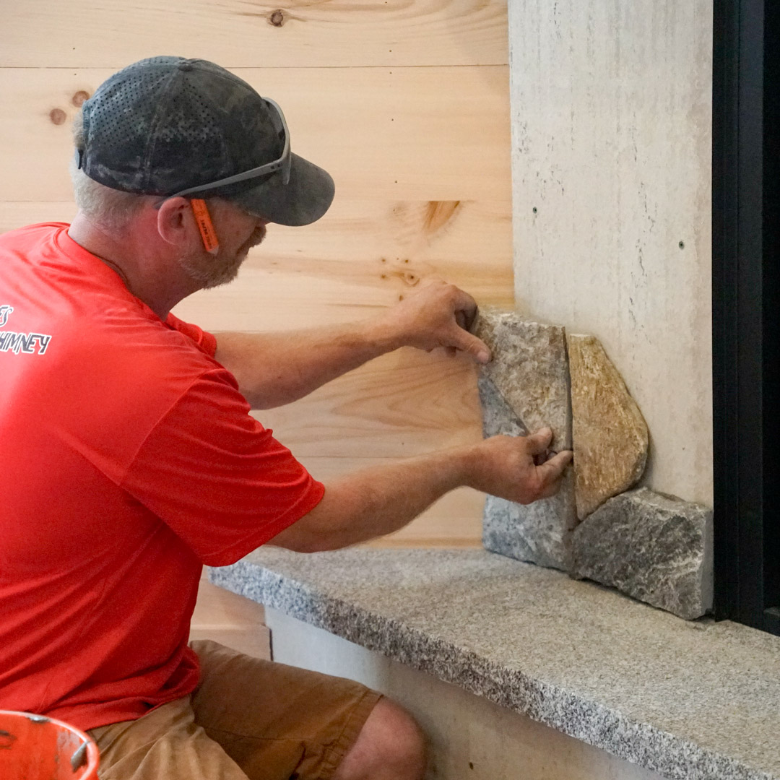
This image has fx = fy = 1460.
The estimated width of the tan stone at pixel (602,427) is 0.1 m.
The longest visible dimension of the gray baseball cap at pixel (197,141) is 0.3 m.
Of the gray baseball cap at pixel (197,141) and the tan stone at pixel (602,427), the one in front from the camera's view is the gray baseball cap.
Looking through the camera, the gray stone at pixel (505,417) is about 1.9 m away.
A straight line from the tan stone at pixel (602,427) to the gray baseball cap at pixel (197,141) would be 0.6 m long.
